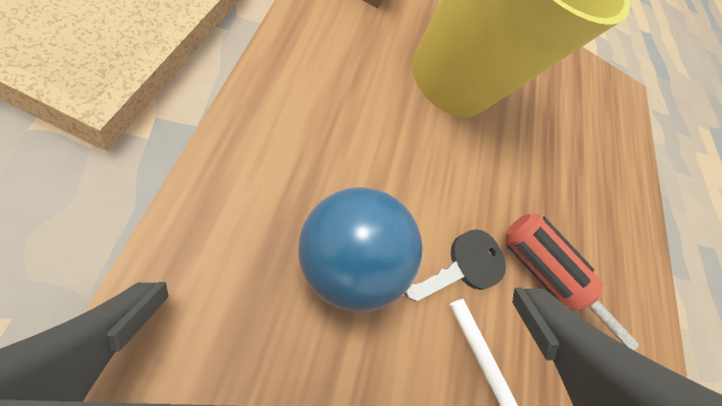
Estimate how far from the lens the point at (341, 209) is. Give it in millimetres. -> About 121 millimetres.
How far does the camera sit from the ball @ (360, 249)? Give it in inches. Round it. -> The ball @ (360, 249) sits about 5 inches away.
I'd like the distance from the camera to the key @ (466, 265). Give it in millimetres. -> Roughly 173 millimetres from the viewpoint.
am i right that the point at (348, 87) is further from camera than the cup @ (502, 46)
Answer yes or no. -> Yes
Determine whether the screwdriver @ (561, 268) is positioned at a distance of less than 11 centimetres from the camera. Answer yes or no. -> No
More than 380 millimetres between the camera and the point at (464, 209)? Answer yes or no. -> No
